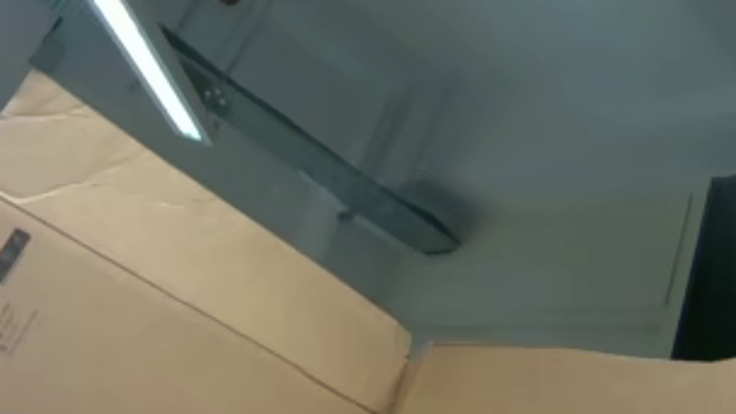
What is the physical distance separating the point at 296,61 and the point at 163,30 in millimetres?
634

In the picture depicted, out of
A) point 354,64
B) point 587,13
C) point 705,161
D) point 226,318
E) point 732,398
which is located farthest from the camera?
point 354,64

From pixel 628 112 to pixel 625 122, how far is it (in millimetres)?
65

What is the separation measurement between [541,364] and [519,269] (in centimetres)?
247.3

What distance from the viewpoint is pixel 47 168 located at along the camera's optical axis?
0.990 m

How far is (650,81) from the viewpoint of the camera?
2.610 metres

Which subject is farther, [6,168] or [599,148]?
[599,148]

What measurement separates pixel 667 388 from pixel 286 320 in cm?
53.1

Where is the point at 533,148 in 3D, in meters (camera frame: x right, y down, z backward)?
(0.712, -0.248, -3.316)

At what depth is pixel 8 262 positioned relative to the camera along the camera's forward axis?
93.2cm

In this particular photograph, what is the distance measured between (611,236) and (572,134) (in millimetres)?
439

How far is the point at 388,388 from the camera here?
114.6 cm

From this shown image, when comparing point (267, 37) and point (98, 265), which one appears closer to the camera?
point (98, 265)

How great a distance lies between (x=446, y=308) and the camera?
3.607 m

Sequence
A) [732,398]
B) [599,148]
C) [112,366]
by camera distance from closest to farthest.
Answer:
[732,398]
[112,366]
[599,148]

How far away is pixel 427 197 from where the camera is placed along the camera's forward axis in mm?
3880

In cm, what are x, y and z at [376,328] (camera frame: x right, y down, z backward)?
(1.5, 17.8, -116.0)

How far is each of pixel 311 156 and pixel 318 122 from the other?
0.262 m

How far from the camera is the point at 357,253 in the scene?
3.831 metres

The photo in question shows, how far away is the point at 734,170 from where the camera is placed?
8.910 feet

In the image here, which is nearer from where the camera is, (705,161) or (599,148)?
(705,161)

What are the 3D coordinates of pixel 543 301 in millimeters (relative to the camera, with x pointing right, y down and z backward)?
(699, 374, -3070)

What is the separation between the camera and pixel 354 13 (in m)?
3.307
